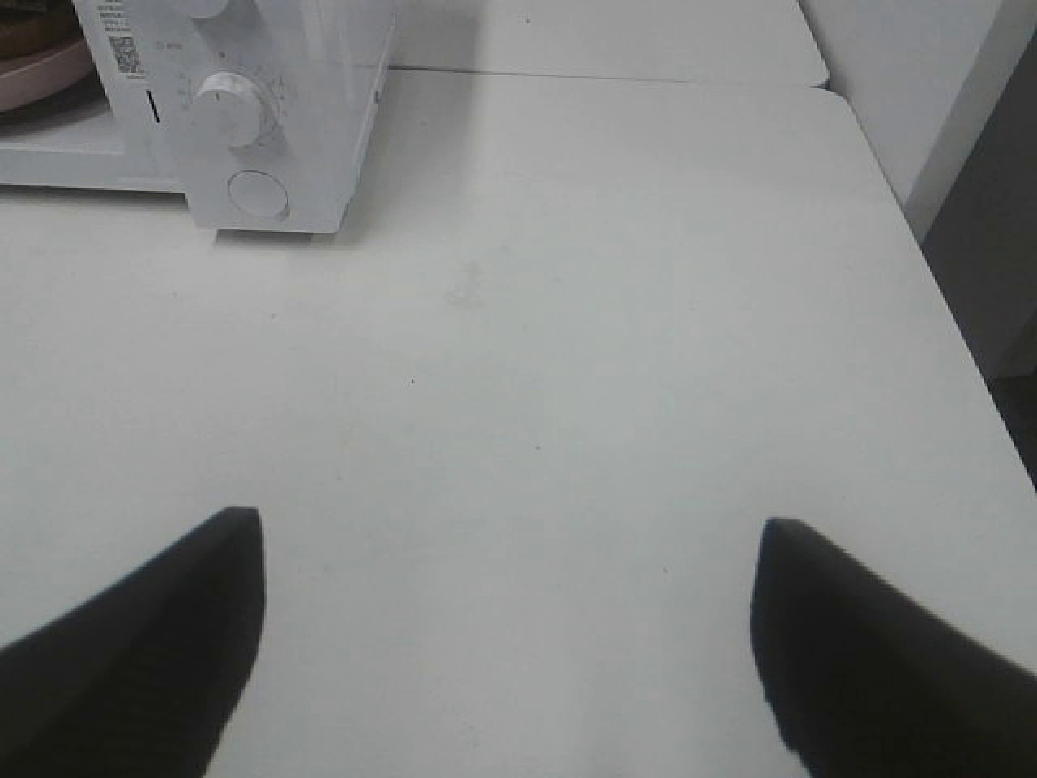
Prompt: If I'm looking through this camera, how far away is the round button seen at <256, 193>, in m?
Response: 0.498

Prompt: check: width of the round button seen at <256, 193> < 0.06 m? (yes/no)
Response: yes

